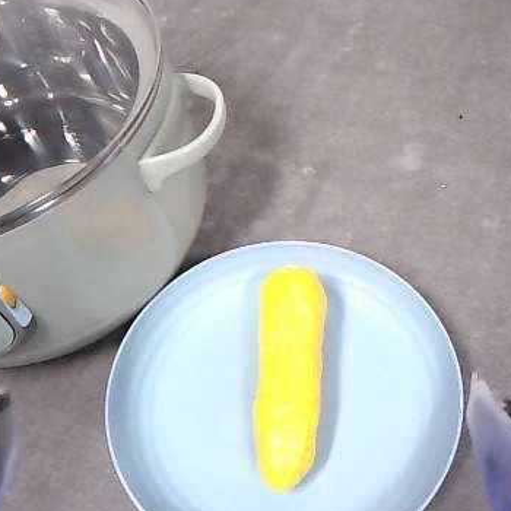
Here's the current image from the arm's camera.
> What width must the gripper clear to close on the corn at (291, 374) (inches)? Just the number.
1.4
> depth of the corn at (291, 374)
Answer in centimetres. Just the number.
35.8
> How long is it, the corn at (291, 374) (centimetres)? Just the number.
12.8
